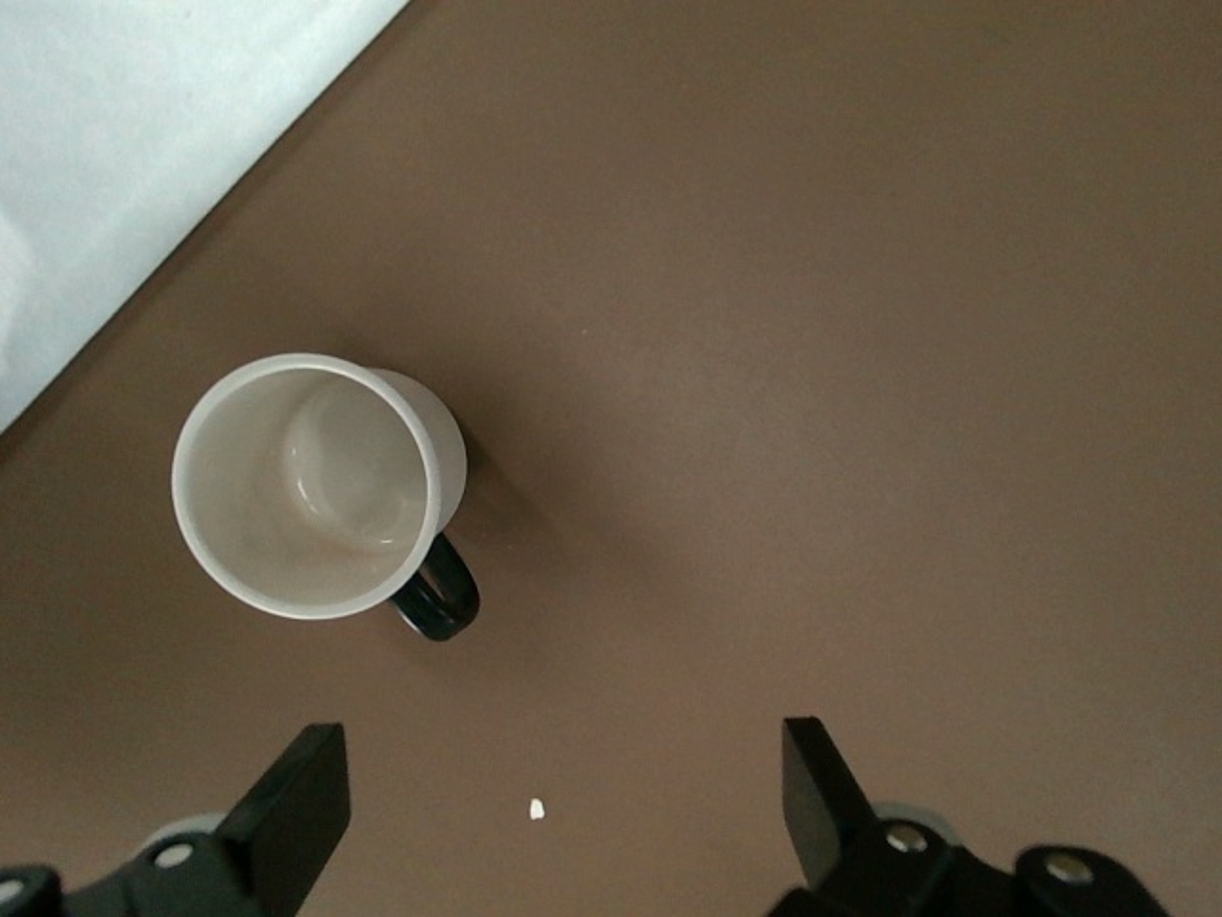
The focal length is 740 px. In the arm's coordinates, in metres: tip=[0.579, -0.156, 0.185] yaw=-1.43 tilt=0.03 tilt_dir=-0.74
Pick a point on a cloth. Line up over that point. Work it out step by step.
Cloth: at (136, 151)
Going straight down, the gripper lands at: (581, 547)
Offset right in the picture ≈ -0.196 m
Offset up in the picture ≈ 0.183 m
Picture right, in the arm's axes = (cos(yaw), sin(yaw)) = (cos(-1.43), sin(-1.43)) = (0.140, -0.990)
Picture up, in the arm's axes = (-sin(yaw), cos(yaw)) = (0.990, 0.140)
Move = offset right * picture right + offset up * picture up = -0.196 * (0.140, -0.990) + 0.183 * (0.990, 0.140) = (0.154, 0.220) m
Target = tip + move = (0.579, -0.156) + (0.154, 0.220) = (0.733, 0.064) m
Distance to move = sqrt(0.154^2 + 0.220^2) = 0.269 m
Lined up to begin with (within 0.02 m)? 0.269 >= 0.02, so no
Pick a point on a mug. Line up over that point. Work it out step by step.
Mug: at (314, 488)
Going straight down, the gripper lands at: (581, 547)
Offset right in the picture ≈ -0.125 m
Offset up in the picture ≈ 0.030 m
Picture right, in the arm's axes = (cos(yaw), sin(yaw)) = (cos(-1.43), sin(-1.43)) = (0.140, -0.990)
Picture up, in the arm's axes = (-sin(yaw), cos(yaw)) = (0.990, 0.140)
Move = offset right * picture right + offset up * picture up = -0.125 * (0.140, -0.990) + 0.030 * (0.990, 0.140) = (0.012, 0.128) m
Target = tip + move = (0.579, -0.156) + (0.012, 0.128) = (0.591, -0.028) m
Distance to move = sqrt(0.012^2 + 0.128^2) = 0.129 m
Lined up to begin with (within 0.02 m)? 0.129 >= 0.02, so no
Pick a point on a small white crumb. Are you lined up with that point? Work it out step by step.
Small white crumb: at (535, 809)
Going straight down, the gripper lands at: (581, 547)
Offset right in the picture ≈ -0.025 m
Offset up in the picture ≈ -0.131 m
Picture right, in the arm's axes = (cos(yaw), sin(yaw)) = (cos(-1.43), sin(-1.43)) = (0.140, -0.990)
Picture up, in the arm's axes = (-sin(yaw), cos(yaw)) = (0.990, 0.140)
Move = offset right * picture right + offset up * picture up = -0.025 * (0.140, -0.990) + (-0.131) * (0.990, 0.140) = (-0.133, 0.006) m
Target = tip + move = (0.579, -0.156) + (-0.133, 0.006) = (0.446, -0.150) m
Distance to move = sqrt((-0.133)^2 + 0.006^2) = 0.133 m
Lined up (within 0.02 m)? 0.133 >= 0.02, so no
